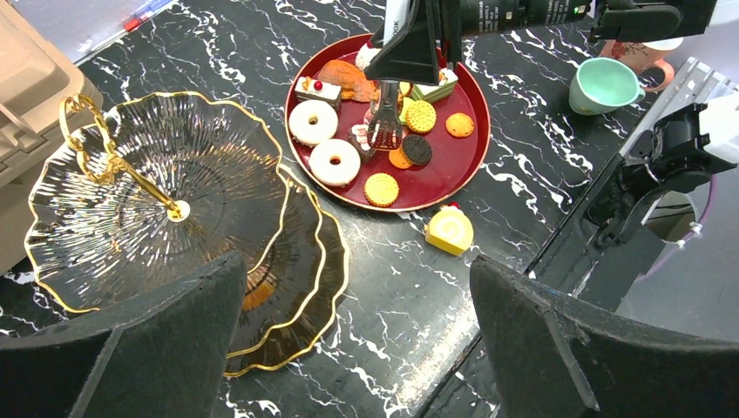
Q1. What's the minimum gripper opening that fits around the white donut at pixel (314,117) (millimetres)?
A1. Something like 69 millimetres.

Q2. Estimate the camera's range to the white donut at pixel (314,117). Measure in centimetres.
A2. Looks like 54.2 centimetres.

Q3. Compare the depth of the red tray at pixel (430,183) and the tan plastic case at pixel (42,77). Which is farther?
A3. The red tray is more distant.

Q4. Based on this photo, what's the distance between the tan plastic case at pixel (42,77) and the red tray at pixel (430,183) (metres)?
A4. That's roughly 0.446 metres.

